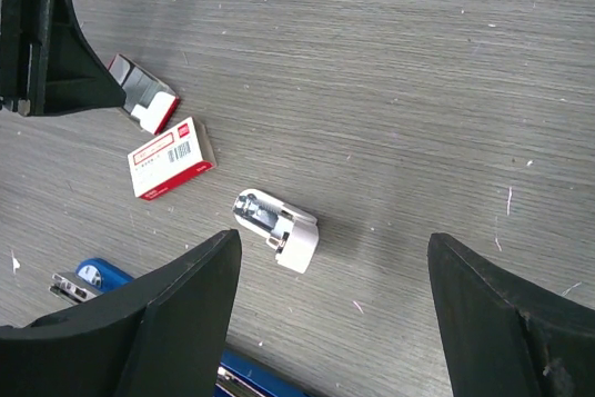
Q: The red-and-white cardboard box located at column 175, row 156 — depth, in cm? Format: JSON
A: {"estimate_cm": 32.8}
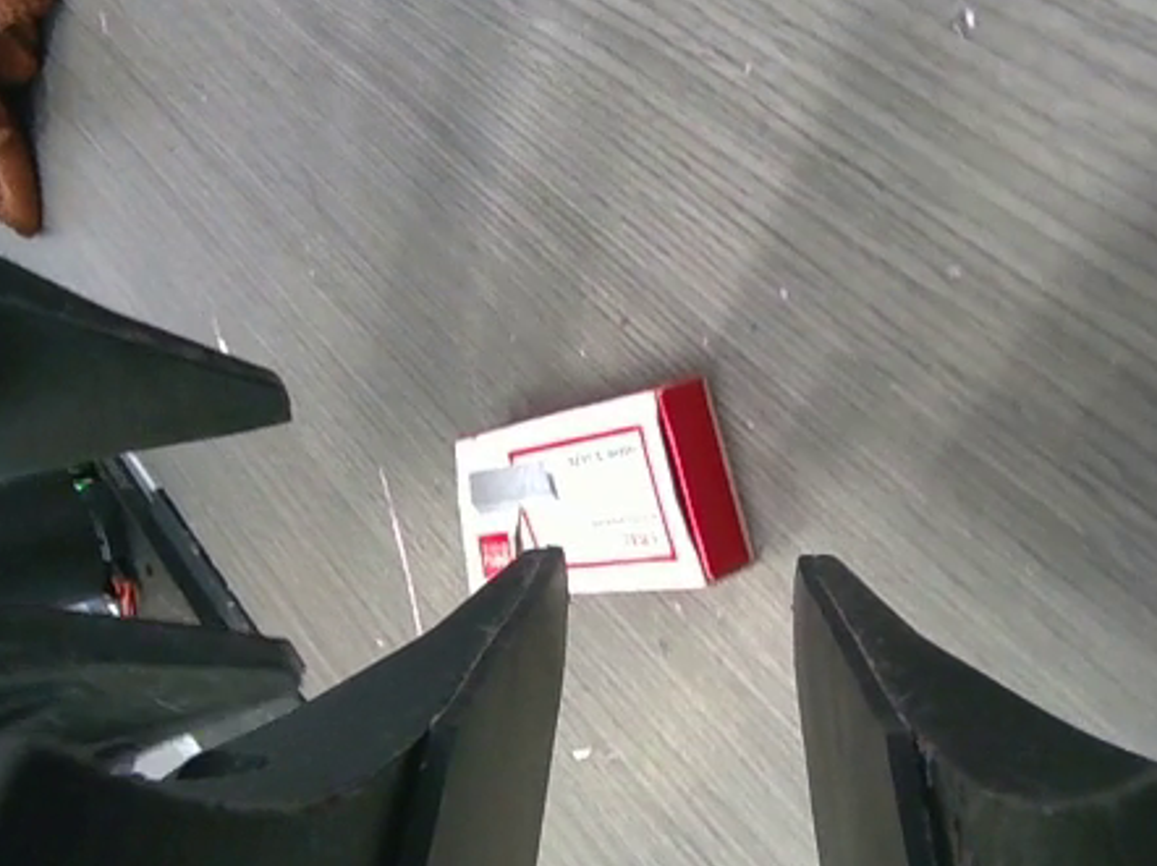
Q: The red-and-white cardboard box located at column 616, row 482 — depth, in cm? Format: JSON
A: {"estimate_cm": 19.5}
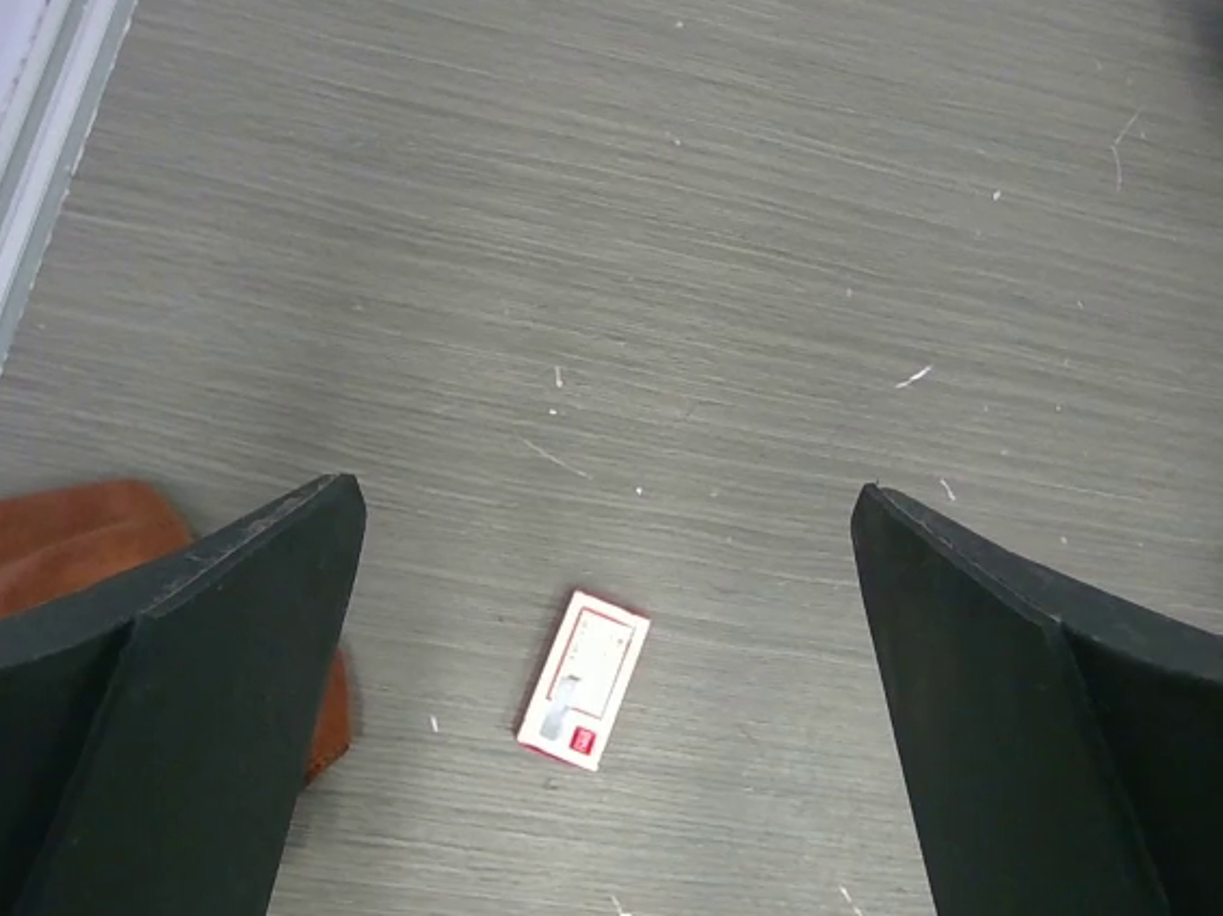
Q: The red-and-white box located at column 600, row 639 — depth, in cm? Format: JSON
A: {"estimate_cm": 37.4}
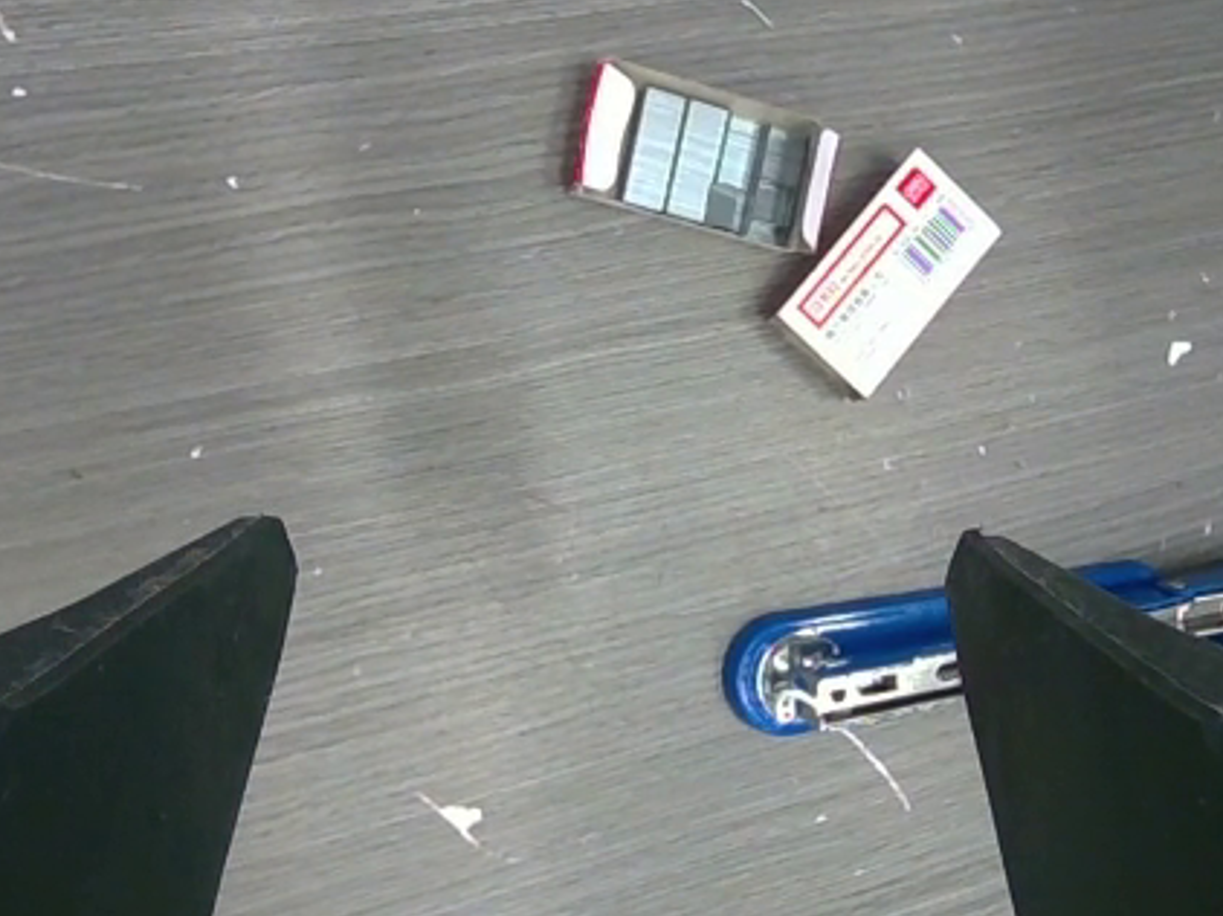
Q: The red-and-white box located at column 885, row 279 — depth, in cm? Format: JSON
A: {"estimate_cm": 33.7}
